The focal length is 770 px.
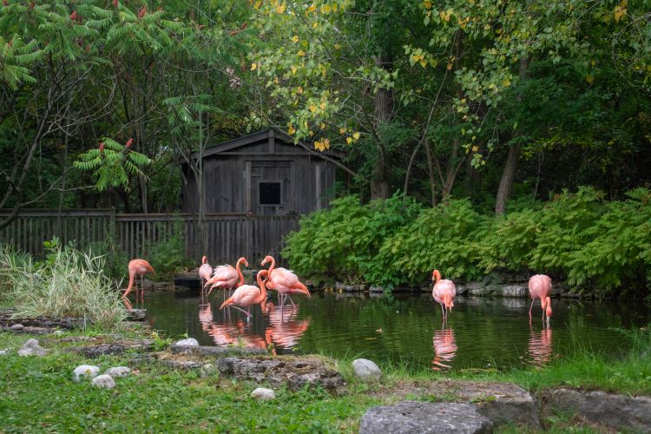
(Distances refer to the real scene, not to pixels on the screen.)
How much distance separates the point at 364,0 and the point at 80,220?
33.1ft

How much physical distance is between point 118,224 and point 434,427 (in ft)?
59.7

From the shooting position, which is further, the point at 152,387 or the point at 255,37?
the point at 255,37

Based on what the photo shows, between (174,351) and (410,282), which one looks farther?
(410,282)

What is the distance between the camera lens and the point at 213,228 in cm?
2223

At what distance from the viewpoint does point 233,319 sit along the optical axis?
13.2 meters

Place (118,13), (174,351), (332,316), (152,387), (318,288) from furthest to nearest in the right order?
(318,288) → (118,13) → (332,316) → (174,351) → (152,387)

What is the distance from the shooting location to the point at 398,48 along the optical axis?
19094 millimetres

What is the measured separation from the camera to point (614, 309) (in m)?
13.8

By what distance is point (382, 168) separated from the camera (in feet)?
69.7

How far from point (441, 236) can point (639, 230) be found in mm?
5016

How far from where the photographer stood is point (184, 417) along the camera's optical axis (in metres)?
5.14

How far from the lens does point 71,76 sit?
59.7ft

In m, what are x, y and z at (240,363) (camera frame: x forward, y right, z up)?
(6.41, -0.70, -1.22)

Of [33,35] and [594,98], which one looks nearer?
[33,35]

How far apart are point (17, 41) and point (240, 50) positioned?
8.22 meters

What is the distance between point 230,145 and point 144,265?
800cm

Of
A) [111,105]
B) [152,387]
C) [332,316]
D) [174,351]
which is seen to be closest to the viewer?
[152,387]

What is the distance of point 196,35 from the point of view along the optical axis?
20.6 metres

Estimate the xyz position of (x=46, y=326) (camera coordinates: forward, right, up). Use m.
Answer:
(10.14, -3.68, -1.45)

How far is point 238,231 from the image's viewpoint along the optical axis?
73.1 ft

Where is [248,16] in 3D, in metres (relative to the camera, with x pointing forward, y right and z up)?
(23.06, -2.30, 6.02)

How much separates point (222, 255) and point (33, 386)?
16.3 meters
